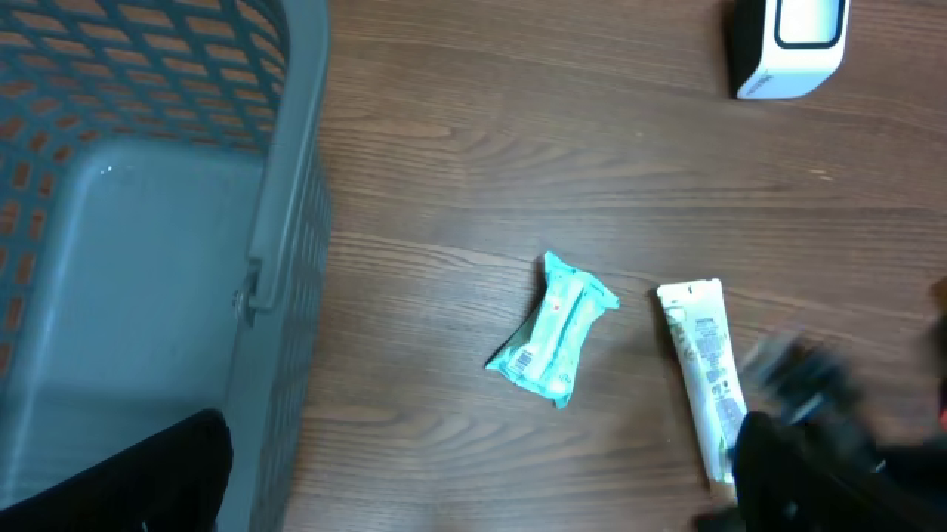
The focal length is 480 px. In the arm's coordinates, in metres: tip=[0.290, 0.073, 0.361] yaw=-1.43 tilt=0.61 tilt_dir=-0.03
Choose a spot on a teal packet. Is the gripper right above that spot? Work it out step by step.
Teal packet: pixel (552, 328)
Going straight down, the gripper lands at: (429, 358)
Error right in the picture: about 0.112 m
Error up in the picture: about 0.030 m
Picture right, in the arm's axes = (cos(yaw), sin(yaw)) = (cos(-1.43), sin(-1.43)) = (0.140, -0.990)
Picture up, in the arm's axes = (-sin(yaw), cos(yaw)) = (0.990, 0.140)
Move = error right * picture right + error up * picture up = 0.112 * (0.140, -0.990) + 0.030 * (0.990, 0.140) = (0.045, -0.107) m
Target = tip + move = (0.290, 0.073) + (0.045, -0.107) = (0.335, -0.034) m
Length of the move = sqrt(0.045^2 + (-0.107)^2) = 0.116 m
Lined up (within 0.02 m)? 0.116 >= 0.02, so no
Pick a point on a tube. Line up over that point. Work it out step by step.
Tube: pixel (703, 368)
Going straight down, the gripper lands at: (429, 358)
Error right in the picture: about 0.260 m
Error up in the picture: about -0.007 m
Picture right, in the arm's axes = (cos(yaw), sin(yaw)) = (cos(-1.43), sin(-1.43)) = (0.140, -0.990)
Picture up, in the arm's axes = (-sin(yaw), cos(yaw)) = (0.990, 0.140)
Move = error right * picture right + error up * picture up = 0.260 * (0.140, -0.990) + (-0.007) * (0.990, 0.140) = (0.029, -0.258) m
Target = tip + move = (0.290, 0.073) + (0.029, -0.258) = (0.319, -0.185) m
Length of the move = sqrt(0.029^2 + (-0.258)^2) = 0.260 m
Lined up before moving (within 0.02 m)? 0.260 >= 0.02, so no
